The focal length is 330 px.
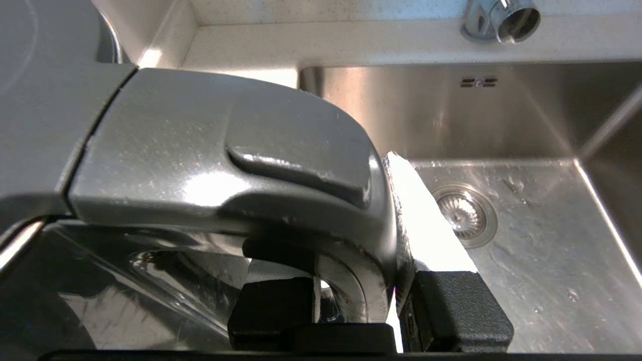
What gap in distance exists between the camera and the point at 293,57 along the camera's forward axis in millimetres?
430

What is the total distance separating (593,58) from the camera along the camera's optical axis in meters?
0.418

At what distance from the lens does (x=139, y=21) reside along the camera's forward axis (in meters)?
0.355

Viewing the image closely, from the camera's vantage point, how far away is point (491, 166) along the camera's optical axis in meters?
0.581

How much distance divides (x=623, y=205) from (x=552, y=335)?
23.6cm

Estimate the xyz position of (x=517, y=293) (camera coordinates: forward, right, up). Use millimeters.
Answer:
(473, 285, -155)

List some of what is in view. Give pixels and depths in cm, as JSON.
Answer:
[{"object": "sink drain", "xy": [464, 215], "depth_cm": 53.8}]

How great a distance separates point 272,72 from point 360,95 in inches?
5.08

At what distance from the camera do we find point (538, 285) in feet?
1.562

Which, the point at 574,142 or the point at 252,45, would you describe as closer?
the point at 252,45

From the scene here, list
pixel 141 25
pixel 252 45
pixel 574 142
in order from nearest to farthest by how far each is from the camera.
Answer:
pixel 141 25 < pixel 252 45 < pixel 574 142

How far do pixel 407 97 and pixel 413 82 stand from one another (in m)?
0.025

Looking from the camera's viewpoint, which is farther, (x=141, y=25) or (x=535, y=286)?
(x=535, y=286)

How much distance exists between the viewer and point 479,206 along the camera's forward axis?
0.545 metres

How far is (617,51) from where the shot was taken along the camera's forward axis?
1.378 feet

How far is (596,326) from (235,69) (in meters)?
0.595

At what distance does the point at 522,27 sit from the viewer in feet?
1.217

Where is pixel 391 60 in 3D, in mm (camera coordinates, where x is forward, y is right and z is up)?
(427, 92, 165)
